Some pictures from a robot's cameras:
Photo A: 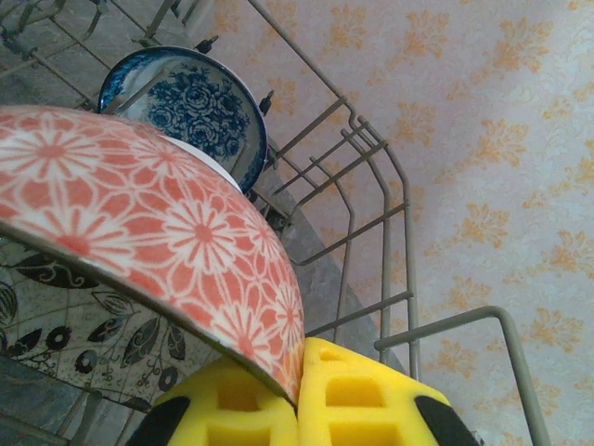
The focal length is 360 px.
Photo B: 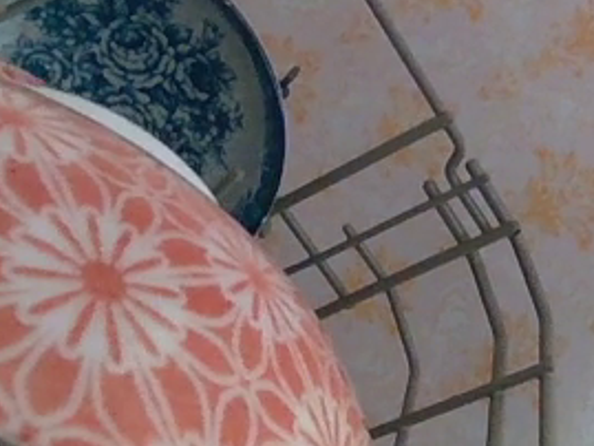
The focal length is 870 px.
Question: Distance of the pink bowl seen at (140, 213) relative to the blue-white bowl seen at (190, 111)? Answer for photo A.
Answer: That's roughly 10.0 inches.

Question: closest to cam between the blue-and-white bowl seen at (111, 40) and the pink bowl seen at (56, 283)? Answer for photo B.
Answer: The closer one is the pink bowl.

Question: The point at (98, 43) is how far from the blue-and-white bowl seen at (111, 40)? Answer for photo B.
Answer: Straight line: 0.2 inches.

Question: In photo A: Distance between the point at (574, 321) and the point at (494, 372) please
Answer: The distance is about 4.5 inches.

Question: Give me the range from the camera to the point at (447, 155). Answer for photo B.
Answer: The camera is 19.3 inches from the point at (447, 155).

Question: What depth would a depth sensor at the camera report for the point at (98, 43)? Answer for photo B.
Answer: Close to 11.8 inches.

